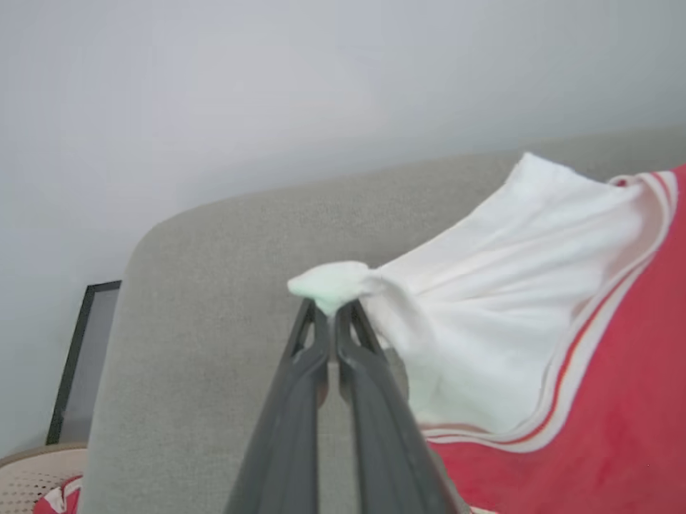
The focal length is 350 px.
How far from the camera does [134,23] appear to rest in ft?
1.23

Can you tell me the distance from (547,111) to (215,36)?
463 mm

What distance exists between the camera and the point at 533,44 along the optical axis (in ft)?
1.39

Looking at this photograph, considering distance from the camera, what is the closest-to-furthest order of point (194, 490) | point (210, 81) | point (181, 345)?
point (194, 490) → point (181, 345) → point (210, 81)

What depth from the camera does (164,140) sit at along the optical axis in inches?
19.87

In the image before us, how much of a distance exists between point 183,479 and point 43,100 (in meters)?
0.47

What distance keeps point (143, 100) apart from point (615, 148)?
57.9 cm

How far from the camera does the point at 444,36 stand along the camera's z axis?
0.41 metres

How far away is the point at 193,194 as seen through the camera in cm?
59.7

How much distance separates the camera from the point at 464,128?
520 mm

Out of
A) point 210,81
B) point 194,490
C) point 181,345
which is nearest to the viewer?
point 194,490

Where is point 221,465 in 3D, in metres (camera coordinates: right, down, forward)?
(-0.094, 0.162, 0.272)

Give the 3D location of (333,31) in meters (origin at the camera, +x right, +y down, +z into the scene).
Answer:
(-0.011, -0.265, 0.398)

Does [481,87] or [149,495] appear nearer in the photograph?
[149,495]

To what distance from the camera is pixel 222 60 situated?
16.44 inches

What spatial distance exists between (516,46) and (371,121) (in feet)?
0.66

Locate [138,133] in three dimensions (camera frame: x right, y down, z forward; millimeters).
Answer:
(-297, -180, 494)

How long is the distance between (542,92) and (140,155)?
592 mm

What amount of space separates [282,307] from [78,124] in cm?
39.5

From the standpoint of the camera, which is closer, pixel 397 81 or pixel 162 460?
pixel 162 460

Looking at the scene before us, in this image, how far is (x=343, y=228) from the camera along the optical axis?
381mm

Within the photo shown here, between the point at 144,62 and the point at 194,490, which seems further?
the point at 144,62

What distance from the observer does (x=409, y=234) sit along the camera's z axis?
357 mm
